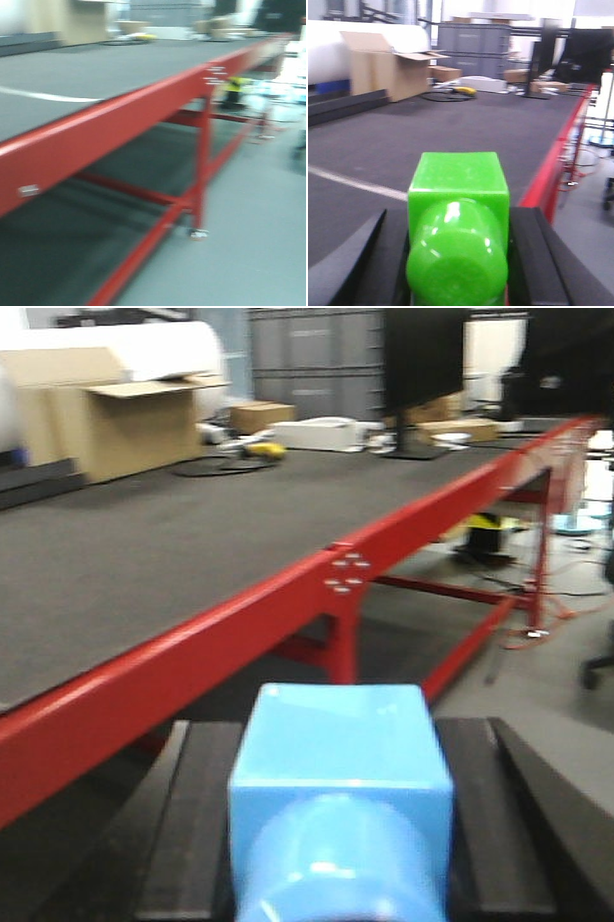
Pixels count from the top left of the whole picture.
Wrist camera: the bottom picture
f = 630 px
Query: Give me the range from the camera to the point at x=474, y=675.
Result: 2083 millimeters, roughly.
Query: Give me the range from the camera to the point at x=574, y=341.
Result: 2309 millimeters, roughly.
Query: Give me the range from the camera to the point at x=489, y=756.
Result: 106 millimeters, roughly.
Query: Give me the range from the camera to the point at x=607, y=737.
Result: 1738 millimeters, roughly.
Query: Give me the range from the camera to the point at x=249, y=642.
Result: 952 millimeters, roughly.
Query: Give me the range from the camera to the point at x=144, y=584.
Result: 1016 millimeters, roughly.
